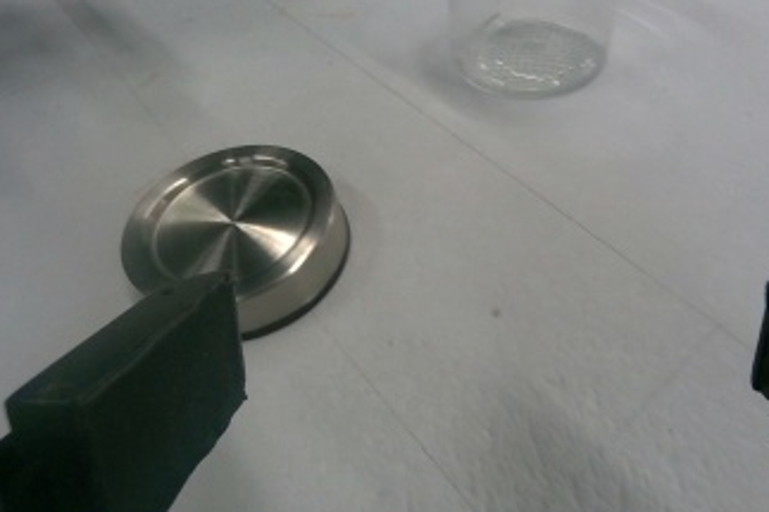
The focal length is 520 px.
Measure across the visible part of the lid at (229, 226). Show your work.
Real span ≈ 7.5 cm
Edge pixels: (148, 190), (337, 274)
Span in the image = √((337 - 148)² + (274 - 190)²) = 207 px
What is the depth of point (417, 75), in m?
0.248
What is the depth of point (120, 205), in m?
0.206
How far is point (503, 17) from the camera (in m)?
0.253
